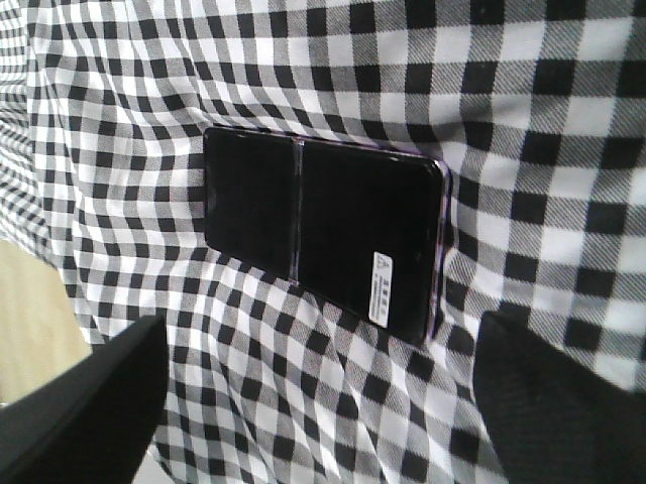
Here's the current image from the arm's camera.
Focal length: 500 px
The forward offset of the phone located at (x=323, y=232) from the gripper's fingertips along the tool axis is 11.2 centimeters.
